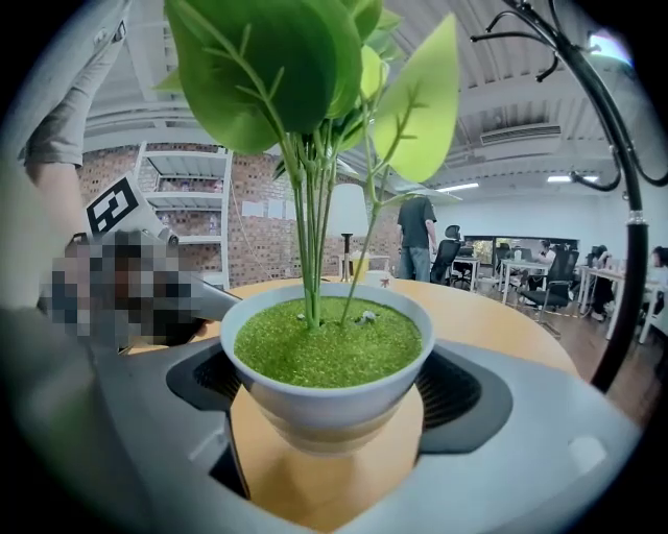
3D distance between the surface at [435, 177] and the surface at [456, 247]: 3.06 m.
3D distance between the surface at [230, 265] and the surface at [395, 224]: 3.74 m.
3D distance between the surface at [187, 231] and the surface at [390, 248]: 4.01 m.
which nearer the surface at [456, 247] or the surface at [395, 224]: The surface at [456, 247].
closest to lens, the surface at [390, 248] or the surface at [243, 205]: The surface at [243, 205].
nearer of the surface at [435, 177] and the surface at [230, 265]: The surface at [230, 265].
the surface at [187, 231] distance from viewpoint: 1.57 m.
